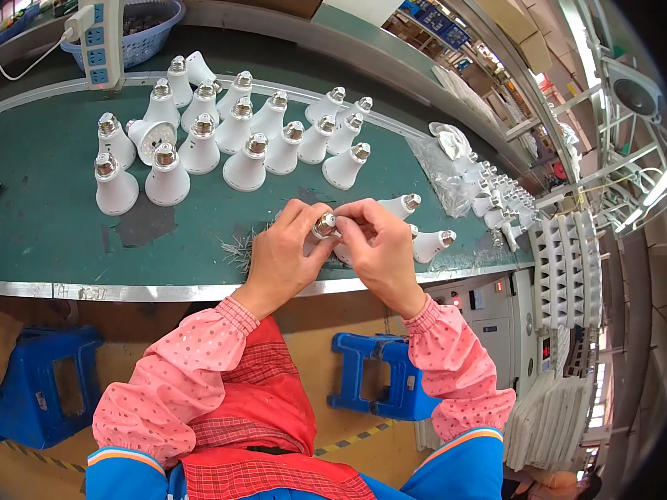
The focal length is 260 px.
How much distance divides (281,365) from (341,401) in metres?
0.75

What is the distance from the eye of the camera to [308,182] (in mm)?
419

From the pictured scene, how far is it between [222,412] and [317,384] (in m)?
0.93

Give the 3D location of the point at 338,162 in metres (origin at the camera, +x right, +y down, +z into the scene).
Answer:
(0.011, -0.156, 0.440)

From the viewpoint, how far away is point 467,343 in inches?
10.56

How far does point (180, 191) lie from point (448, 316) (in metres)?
0.39

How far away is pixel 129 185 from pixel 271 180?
216 mm

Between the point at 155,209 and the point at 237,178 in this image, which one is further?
the point at 237,178

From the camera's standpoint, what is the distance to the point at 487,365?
0.29 meters

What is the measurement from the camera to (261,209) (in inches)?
14.29

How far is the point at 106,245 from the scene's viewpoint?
230 mm

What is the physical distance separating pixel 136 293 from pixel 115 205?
118 mm

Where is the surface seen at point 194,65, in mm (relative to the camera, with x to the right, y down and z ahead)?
(-227, -323, 306)

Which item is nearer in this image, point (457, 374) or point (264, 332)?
point (457, 374)

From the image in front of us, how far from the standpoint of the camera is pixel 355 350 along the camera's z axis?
1050 millimetres

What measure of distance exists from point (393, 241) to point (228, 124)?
292 mm

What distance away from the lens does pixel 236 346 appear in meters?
0.25

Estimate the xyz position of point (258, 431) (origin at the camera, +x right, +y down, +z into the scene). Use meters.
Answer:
(-0.101, 0.263, 0.290)

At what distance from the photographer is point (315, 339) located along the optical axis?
1269 mm

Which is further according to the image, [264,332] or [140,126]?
[264,332]

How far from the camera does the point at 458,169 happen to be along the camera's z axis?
718mm
